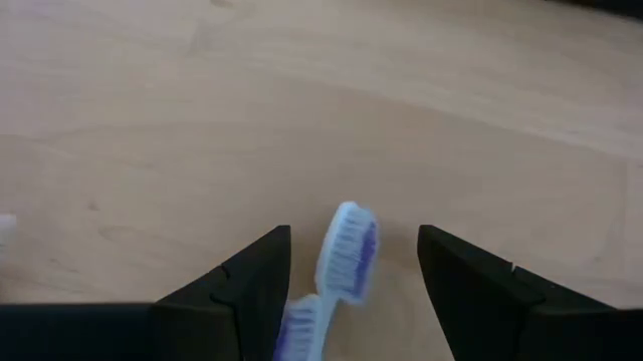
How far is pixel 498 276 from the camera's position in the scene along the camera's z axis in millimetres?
68

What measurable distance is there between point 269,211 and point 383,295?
0.05 m

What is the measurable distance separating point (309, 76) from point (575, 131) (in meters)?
0.11

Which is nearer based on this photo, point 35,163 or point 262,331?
point 262,331

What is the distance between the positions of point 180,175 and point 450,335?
10.1 cm

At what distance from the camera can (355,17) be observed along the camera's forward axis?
0.14 m

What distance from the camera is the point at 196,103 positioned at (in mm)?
123

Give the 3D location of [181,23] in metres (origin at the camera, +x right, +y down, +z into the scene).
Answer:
(-0.058, -0.064, 0.130)

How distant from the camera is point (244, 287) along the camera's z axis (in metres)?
0.06

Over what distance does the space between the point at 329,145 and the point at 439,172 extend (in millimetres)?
44

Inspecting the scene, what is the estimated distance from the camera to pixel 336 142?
0.12m

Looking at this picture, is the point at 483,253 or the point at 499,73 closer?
the point at 483,253

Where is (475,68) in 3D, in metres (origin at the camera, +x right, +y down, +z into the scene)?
(0.063, -0.047, 0.133)

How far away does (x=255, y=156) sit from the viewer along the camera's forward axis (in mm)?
121

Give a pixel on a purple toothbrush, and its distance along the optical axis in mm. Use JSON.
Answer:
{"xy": [347, 249], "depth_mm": 104}

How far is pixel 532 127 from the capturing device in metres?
0.13

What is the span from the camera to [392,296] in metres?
0.11
